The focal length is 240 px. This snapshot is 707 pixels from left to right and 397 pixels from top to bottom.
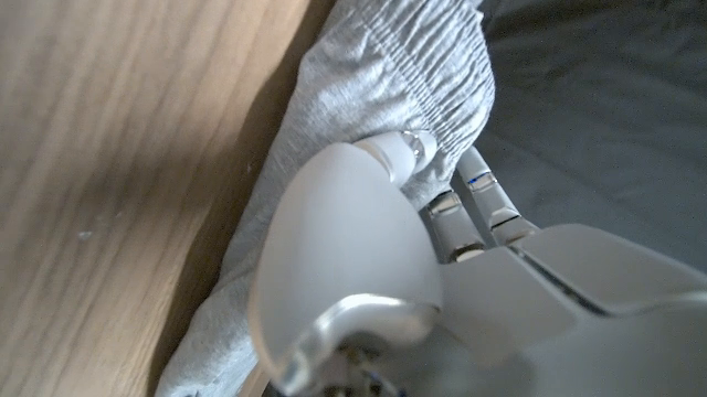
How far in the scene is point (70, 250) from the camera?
0.276ft

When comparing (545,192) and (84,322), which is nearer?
(84,322)

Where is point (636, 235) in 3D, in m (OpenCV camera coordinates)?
(0.579, 0.048, 0.502)

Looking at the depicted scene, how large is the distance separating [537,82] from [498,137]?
0.436ft

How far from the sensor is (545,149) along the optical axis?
0.54m

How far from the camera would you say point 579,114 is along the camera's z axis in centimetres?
52.6

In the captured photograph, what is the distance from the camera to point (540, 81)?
0.54 metres

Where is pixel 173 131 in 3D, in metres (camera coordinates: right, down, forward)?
(-0.069, -0.028, 0.094)

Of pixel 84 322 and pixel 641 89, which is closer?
pixel 84 322

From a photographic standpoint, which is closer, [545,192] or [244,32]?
[244,32]

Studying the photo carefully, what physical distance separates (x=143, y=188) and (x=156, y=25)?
5.3 cm

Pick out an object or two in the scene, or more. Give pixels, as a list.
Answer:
- shorts [330,121]
- elastic waistband [409,61]

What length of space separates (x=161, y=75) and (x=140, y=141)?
0.074ft

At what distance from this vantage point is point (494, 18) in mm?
571

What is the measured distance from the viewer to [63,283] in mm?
88

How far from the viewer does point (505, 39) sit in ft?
1.85

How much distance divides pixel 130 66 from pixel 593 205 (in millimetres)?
726

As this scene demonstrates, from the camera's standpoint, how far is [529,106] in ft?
1.80
